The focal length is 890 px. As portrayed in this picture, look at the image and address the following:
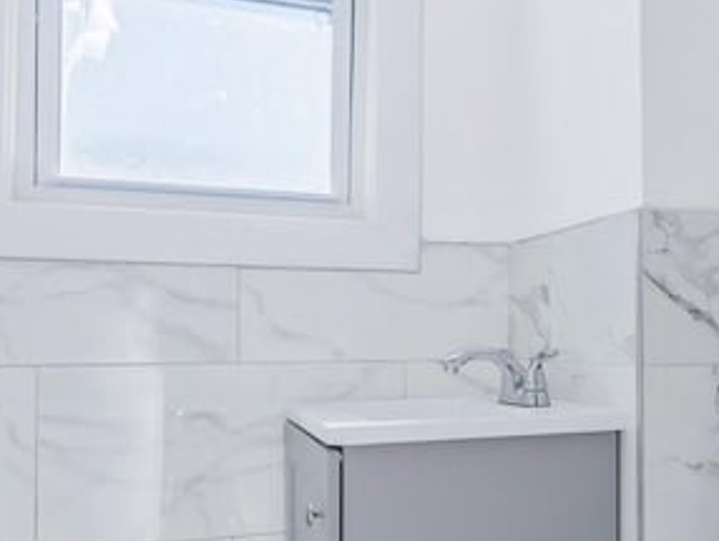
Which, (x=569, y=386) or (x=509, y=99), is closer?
(x=569, y=386)

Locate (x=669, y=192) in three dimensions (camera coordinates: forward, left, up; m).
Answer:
(1.23, -0.44, 0.11)

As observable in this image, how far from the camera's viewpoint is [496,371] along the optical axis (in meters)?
1.68

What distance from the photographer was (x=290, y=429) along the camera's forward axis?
1.52 meters

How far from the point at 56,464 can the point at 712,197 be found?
1.10m

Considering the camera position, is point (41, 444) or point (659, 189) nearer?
point (659, 189)

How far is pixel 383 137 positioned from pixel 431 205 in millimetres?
148

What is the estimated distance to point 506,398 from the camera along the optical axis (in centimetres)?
144

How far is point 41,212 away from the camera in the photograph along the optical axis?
5.06 ft

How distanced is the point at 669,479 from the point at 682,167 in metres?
0.45

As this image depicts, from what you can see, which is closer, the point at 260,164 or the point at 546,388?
the point at 546,388

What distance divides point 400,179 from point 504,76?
298mm

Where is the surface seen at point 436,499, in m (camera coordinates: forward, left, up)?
(1.13, -0.10, -0.30)

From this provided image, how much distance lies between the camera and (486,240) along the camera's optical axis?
1.70m

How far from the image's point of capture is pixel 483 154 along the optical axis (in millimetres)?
1717

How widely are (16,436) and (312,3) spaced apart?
92 centimetres

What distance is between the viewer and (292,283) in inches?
63.4

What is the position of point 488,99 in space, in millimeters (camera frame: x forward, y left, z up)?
(1732, -253, 324)

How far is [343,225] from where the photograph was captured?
64.5 inches

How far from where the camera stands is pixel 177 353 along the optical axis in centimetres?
156

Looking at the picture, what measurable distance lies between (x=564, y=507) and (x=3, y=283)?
941 millimetres
